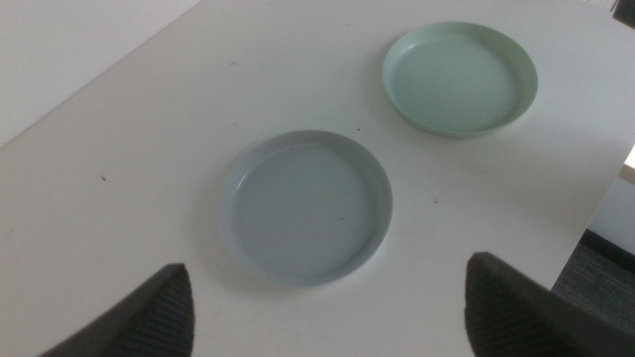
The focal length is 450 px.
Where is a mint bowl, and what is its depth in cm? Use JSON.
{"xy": [459, 77], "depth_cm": 59.1}
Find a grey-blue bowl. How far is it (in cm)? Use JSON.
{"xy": [306, 206], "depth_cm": 49.9}
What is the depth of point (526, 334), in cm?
8.8
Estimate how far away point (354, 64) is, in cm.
63.2
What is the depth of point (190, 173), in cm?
54.4
